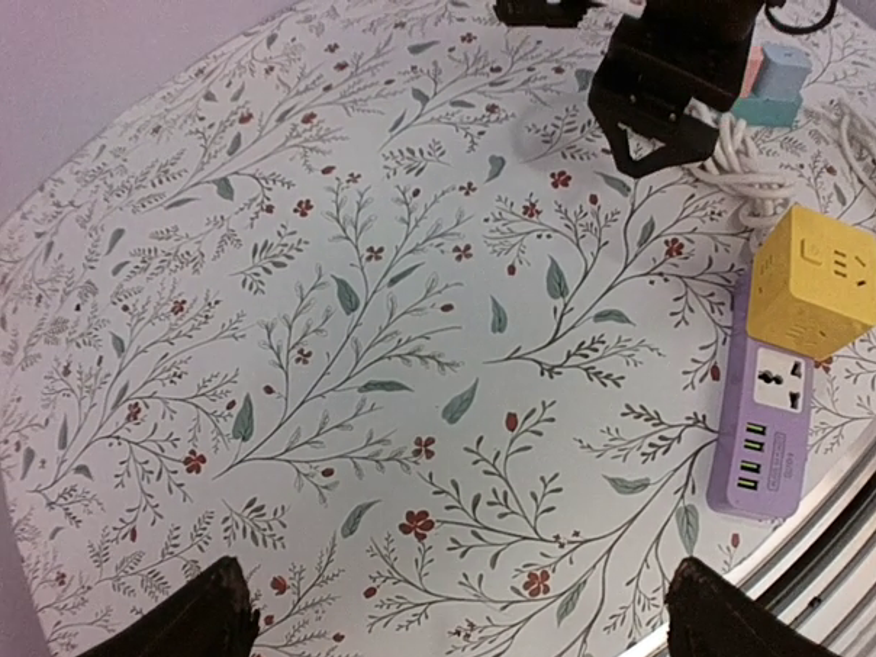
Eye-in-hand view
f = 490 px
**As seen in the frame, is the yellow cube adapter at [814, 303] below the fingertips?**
No.

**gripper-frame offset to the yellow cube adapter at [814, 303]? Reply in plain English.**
About 6.9 inches to the right, 0.8 inches up and 5.0 inches forward.

